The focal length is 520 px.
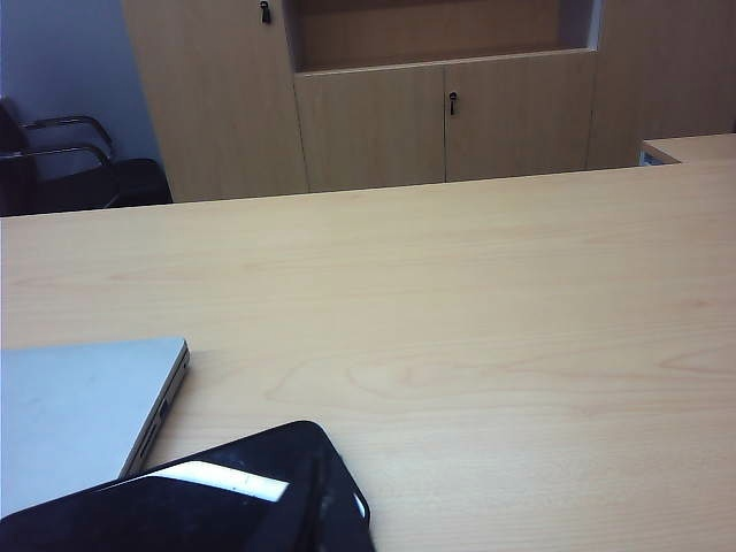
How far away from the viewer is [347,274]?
1.653 ft

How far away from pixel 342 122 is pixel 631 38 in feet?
3.25

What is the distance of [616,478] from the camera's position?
0.902ft

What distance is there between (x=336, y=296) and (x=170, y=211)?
353 millimetres

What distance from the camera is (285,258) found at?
54.6 cm

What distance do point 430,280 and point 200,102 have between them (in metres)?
1.57

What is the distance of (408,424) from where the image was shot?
12.59 inches

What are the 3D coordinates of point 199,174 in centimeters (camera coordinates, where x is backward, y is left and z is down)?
(-191.0, 63.7, -36.5)

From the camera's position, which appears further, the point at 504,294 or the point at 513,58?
the point at 513,58

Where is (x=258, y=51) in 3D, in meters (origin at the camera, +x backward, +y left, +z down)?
(-1.718, 0.381, -0.730)

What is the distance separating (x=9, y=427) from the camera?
1.036 feet

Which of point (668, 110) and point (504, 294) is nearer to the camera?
point (504, 294)

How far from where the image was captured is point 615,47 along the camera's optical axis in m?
1.73

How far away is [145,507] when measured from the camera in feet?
0.84

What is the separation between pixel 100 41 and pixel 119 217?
1.85 meters

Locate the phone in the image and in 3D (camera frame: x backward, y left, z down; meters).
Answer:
[139,506], at (-0.255, 0.114, 0.113)

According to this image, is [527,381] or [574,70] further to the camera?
[574,70]

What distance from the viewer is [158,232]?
2.080 ft
